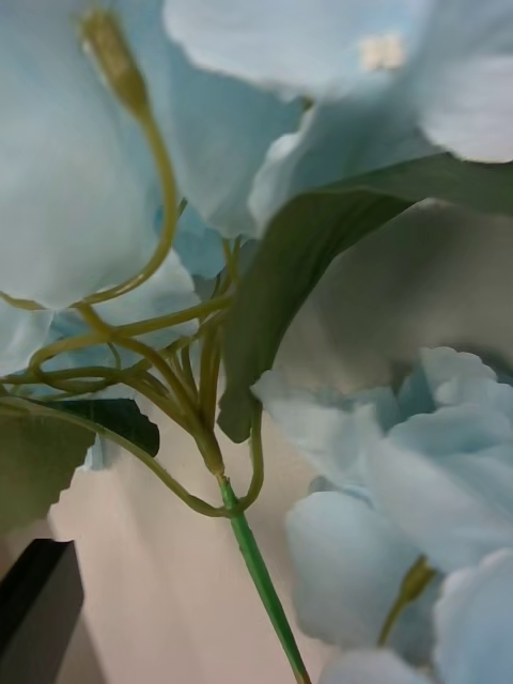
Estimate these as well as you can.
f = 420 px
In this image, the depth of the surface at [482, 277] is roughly 11.4 cm.
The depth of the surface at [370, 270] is 12.5 cm.
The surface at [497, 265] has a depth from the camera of 11.3 cm.
